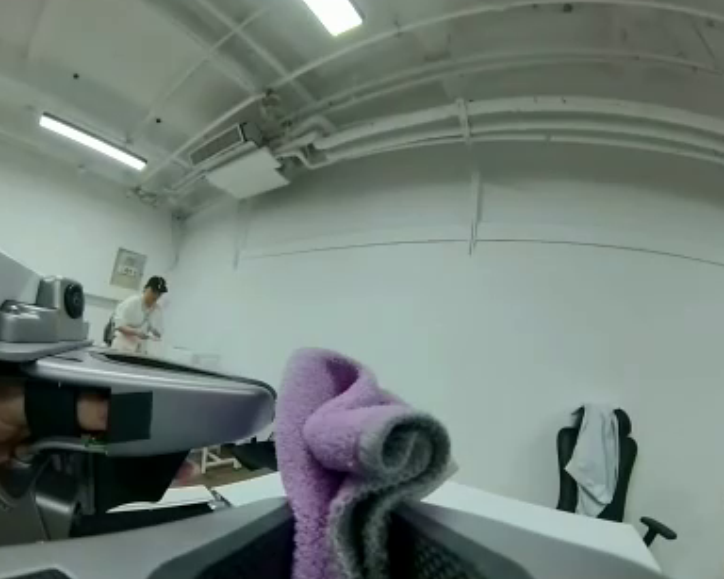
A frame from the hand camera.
### Need to know the nearer one: the spot at pixel (172,315) or the spot at pixel (149,391). Tell me briefly.
The spot at pixel (149,391), I think.

### How much distance separates the camera from the spot at pixel (427,408)? Roughly is fine. Tell me briefly.
Roughly 1.8 m from the viewpoint.

### Checking: how far is the spot at pixel (525,229) from my camera right now? Roughly is fine. Tell me briefly.
Looks like 1.8 m.

### Report the depth value at the spot at pixel (344,330). Roughly is fine. Tell me briefly.
2.3 m, roughly.

### closer to camera: the spot at pixel (379,304) or the spot at pixel (272,129)? Tell me briefly.
the spot at pixel (379,304)

